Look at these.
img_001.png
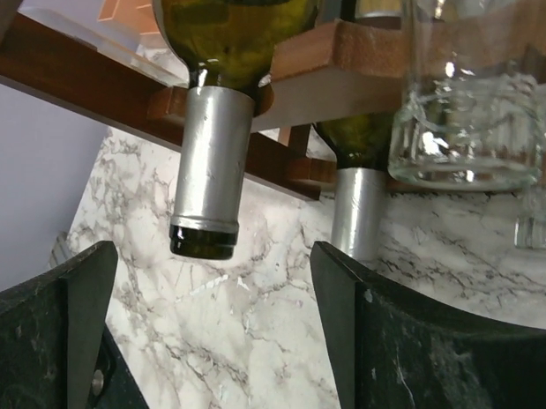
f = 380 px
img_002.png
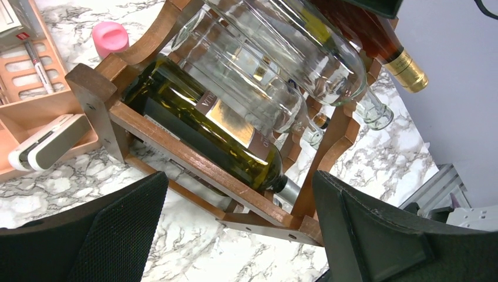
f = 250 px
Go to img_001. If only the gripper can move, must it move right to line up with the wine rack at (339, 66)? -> Yes
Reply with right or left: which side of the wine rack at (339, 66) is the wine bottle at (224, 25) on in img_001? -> Left
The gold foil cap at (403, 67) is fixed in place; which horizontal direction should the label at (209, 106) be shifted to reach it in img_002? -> Right
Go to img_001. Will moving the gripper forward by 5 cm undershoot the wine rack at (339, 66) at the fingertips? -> No
